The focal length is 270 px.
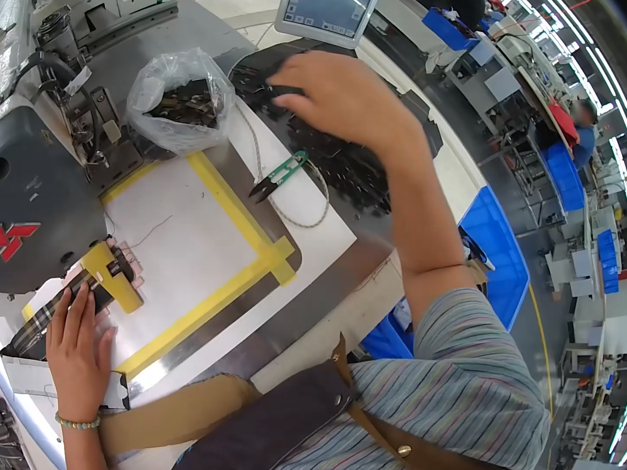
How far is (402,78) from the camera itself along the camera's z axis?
1.783 feet

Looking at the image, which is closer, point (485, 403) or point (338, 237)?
point (485, 403)

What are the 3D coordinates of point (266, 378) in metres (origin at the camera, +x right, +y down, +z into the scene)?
(-0.056, 0.182, 0.302)

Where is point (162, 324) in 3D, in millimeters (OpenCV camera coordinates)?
(-177, 105, 267)

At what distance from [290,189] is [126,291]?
0.254 meters

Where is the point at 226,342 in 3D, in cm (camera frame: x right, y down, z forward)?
(-10.3, 12.8, 28.9)

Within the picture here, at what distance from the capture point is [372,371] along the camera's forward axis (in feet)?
0.742

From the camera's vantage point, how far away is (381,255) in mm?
401

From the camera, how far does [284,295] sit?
32.8 centimetres

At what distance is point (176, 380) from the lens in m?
0.255

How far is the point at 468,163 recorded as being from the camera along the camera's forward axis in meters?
0.558

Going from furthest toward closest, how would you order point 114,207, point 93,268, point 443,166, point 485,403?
1. point 443,166
2. point 114,207
3. point 93,268
4. point 485,403

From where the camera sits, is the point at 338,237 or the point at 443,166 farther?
the point at 443,166

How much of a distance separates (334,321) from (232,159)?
26.3 cm

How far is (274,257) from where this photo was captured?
334mm

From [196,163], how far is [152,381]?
29.0 centimetres

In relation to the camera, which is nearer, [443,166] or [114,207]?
[114,207]

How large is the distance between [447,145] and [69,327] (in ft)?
2.444

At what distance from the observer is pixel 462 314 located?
0.234 meters

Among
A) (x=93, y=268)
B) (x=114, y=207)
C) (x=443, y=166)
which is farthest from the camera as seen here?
(x=443, y=166)

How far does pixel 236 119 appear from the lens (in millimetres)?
360

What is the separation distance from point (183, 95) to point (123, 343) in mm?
361

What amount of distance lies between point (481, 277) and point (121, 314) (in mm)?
752
